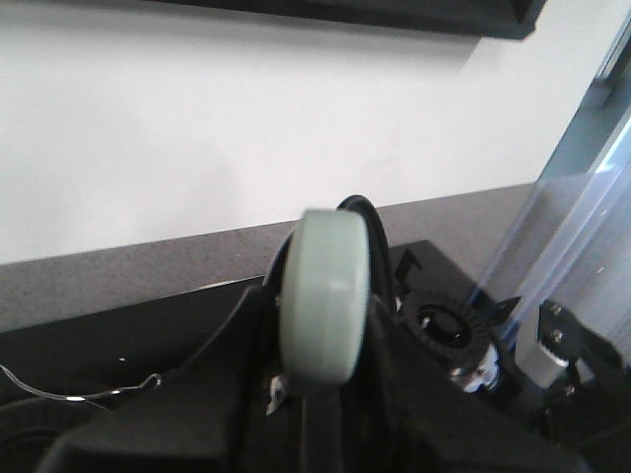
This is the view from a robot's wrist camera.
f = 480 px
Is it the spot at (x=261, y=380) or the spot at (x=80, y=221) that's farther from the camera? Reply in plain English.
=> I think the spot at (x=80, y=221).
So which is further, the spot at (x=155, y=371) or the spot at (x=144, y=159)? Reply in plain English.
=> The spot at (x=144, y=159) is further away.
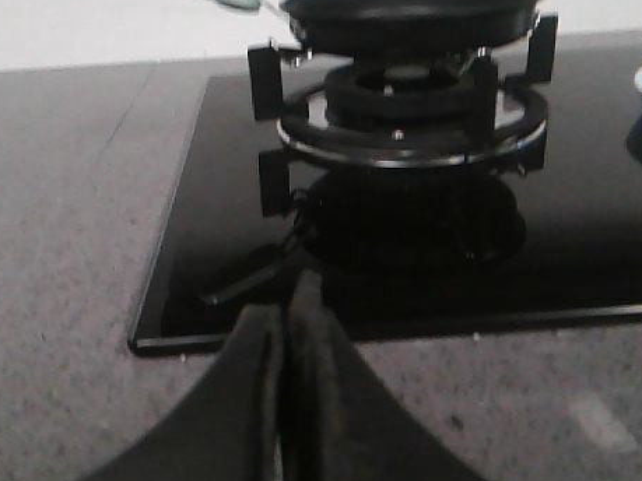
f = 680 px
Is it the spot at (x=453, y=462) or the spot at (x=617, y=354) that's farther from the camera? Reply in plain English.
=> I think the spot at (x=617, y=354).
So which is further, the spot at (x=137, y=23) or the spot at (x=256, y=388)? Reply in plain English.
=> The spot at (x=137, y=23) is further away.
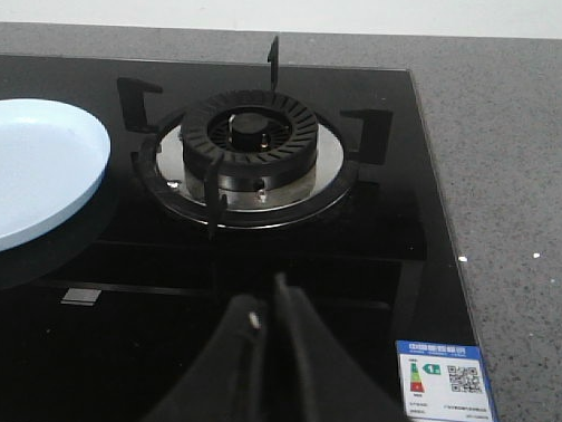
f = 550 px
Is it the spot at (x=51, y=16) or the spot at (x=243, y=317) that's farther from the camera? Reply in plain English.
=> I think the spot at (x=51, y=16).
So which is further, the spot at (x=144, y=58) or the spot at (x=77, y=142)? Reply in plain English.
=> The spot at (x=144, y=58) is further away.
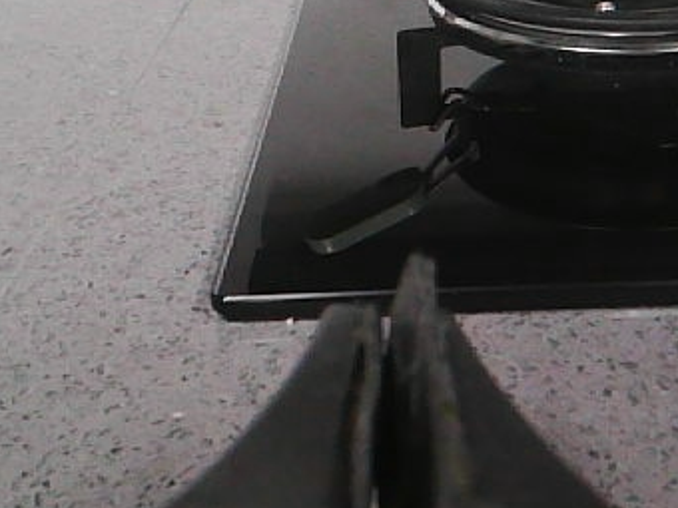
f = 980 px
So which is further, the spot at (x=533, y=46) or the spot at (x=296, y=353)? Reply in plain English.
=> The spot at (x=533, y=46) is further away.
